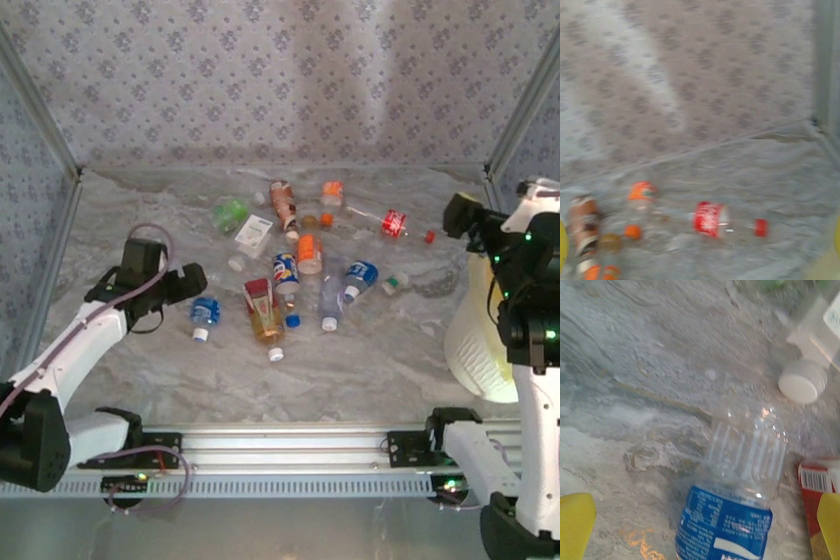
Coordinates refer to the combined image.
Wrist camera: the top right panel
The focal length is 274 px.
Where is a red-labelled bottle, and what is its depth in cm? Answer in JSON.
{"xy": [711, 219], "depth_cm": 48.4}
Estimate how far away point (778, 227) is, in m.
0.503
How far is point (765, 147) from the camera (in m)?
0.663
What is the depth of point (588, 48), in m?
0.547
